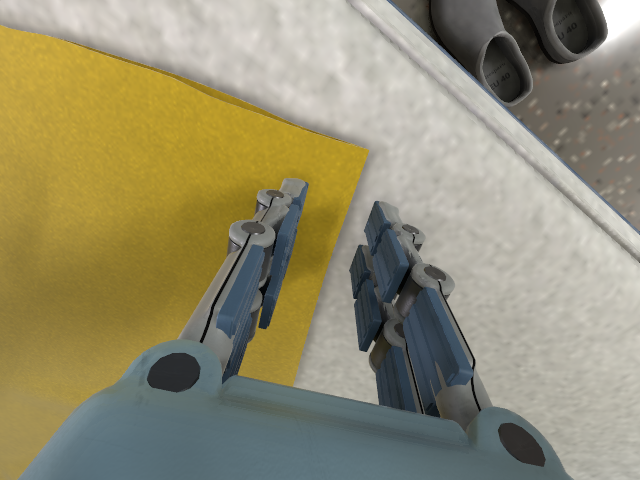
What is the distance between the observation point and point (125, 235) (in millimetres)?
212

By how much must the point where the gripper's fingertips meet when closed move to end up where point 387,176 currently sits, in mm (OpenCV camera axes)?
(37, -43, 33)

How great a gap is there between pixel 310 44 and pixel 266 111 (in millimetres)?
42

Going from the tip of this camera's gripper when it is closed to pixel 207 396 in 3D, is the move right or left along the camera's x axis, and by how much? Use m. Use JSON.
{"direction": "left", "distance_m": 0.023}

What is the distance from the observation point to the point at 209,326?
6.3 cm

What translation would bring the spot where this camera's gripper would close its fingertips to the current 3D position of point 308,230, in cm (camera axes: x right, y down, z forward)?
(-1.3, -1.0, 4.7)

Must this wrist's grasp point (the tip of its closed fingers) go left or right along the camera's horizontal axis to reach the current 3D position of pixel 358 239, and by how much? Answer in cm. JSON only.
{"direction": "right", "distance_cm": 2.2}

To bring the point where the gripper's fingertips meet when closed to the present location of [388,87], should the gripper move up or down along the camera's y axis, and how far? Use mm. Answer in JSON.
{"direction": "up", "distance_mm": 89}

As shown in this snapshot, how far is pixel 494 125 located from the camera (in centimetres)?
17.6

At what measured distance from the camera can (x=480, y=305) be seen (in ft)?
0.719

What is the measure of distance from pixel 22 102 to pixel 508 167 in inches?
11.76

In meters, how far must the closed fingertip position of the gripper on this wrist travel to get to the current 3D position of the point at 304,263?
0.063

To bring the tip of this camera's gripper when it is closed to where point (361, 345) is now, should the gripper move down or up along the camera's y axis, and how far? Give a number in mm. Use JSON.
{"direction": "down", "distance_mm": 41}

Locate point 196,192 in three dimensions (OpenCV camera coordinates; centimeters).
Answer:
(-8.1, -3.1, 19.1)

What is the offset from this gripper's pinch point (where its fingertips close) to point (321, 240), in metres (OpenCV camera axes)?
(-0.004, -0.003, 0.050)

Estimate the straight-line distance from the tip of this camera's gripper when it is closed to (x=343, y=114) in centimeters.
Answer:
7.9

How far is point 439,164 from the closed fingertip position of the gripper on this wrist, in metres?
0.088

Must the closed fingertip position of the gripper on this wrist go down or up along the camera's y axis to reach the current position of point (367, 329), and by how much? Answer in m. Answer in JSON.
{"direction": "down", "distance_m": 0.033}

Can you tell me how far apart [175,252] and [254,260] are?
159 millimetres

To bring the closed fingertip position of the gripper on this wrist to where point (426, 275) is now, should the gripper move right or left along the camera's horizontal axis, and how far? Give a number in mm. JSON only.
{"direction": "right", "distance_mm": 31}
